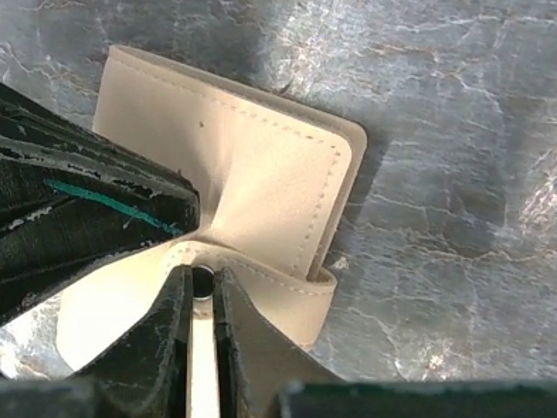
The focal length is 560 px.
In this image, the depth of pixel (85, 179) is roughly 4.8 inches.
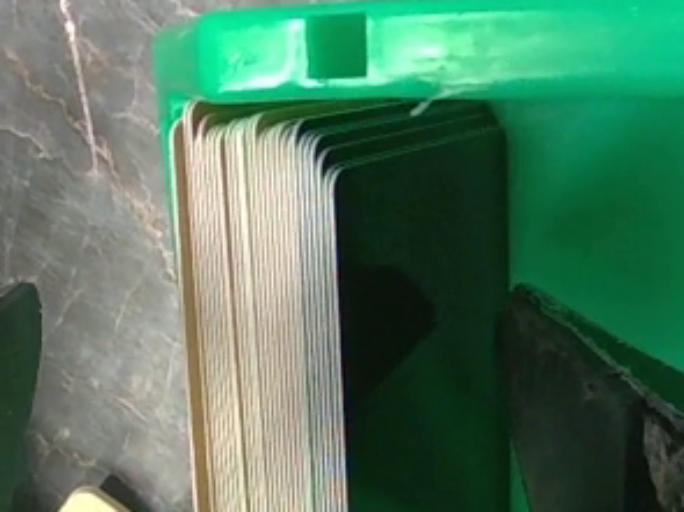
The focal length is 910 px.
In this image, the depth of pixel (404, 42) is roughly 3.6 inches.
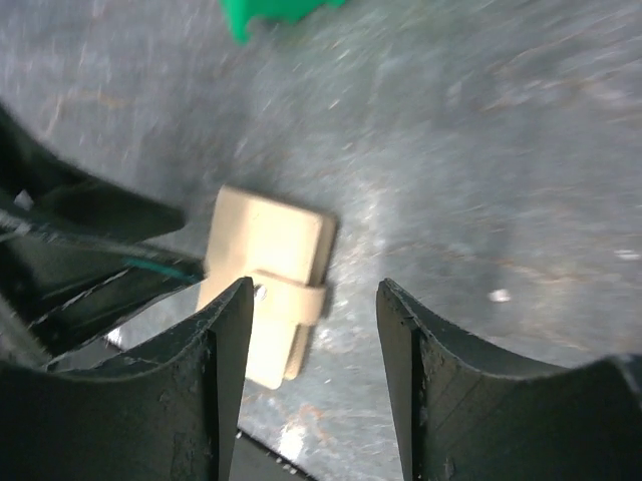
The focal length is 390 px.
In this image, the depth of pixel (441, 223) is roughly 8.0 inches.
